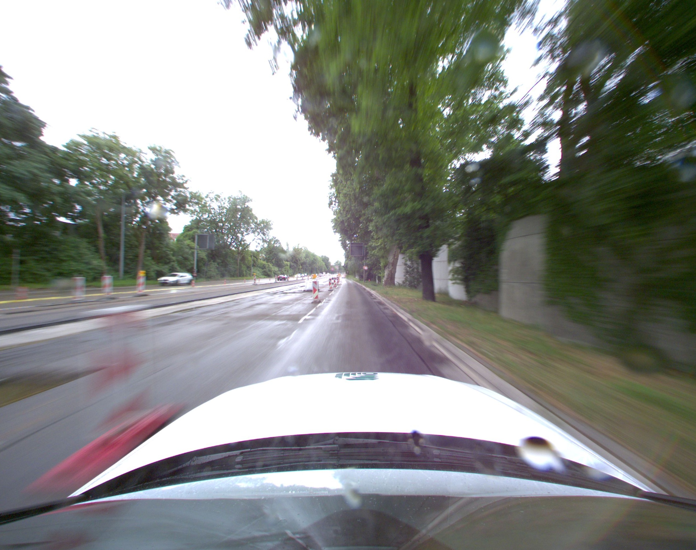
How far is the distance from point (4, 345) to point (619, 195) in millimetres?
13606

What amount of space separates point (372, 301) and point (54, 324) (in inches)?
480

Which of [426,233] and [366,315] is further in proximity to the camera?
[426,233]

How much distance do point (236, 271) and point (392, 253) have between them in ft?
139

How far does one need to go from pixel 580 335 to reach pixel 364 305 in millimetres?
8090

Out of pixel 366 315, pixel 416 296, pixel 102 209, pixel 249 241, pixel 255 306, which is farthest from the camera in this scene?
pixel 249 241

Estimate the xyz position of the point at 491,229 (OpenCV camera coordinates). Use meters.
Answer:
(6.64, -2.06, 12.47)

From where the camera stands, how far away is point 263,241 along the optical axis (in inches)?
2455

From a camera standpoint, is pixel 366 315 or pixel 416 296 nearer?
pixel 366 315

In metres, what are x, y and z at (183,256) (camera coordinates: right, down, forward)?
(-24.78, -2.38, 38.11)

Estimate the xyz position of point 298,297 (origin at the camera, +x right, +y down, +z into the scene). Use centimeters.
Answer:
(-375, 163, 1788)

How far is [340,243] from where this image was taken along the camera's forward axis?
54.4m

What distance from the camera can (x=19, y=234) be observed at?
76.2 feet

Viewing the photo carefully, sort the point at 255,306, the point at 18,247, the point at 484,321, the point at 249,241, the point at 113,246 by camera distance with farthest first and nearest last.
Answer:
the point at 249,241, the point at 113,246, the point at 18,247, the point at 255,306, the point at 484,321

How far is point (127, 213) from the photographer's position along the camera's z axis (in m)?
29.4

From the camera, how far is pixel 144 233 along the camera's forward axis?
3034 cm

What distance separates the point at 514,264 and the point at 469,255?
519cm

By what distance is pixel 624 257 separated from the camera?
6.11 m

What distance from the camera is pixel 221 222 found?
52.2 m

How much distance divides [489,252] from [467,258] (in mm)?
1635

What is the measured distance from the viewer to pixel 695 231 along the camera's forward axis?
4052 millimetres

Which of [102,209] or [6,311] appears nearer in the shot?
[6,311]

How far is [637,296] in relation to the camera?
5930mm
